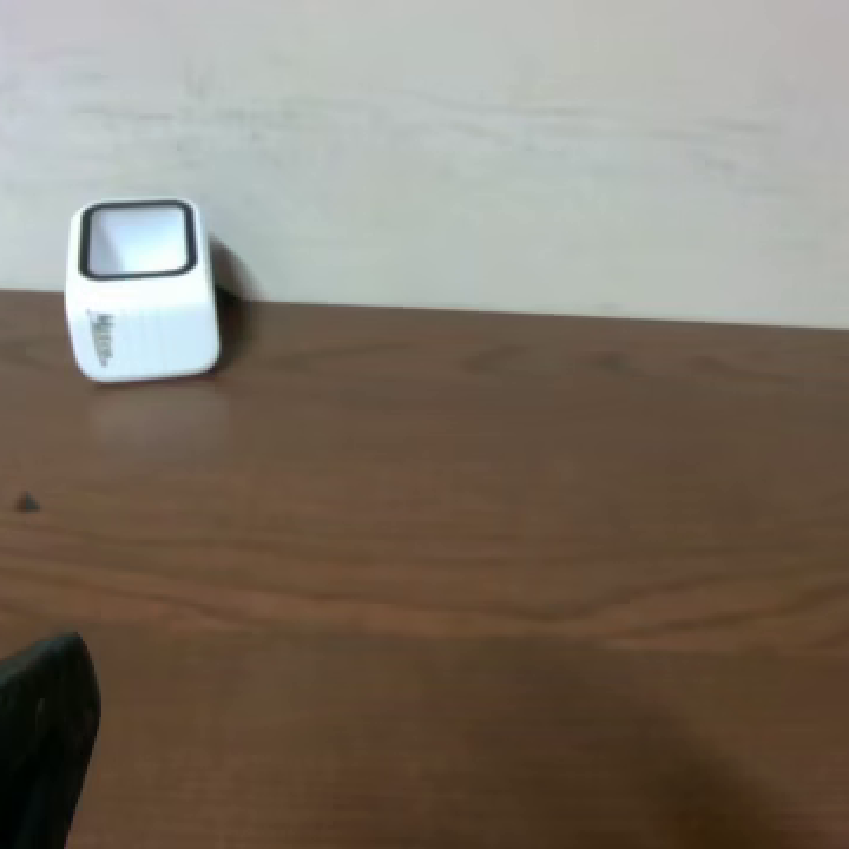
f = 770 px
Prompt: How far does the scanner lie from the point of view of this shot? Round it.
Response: 18 inches

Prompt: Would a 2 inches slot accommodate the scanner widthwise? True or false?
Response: false

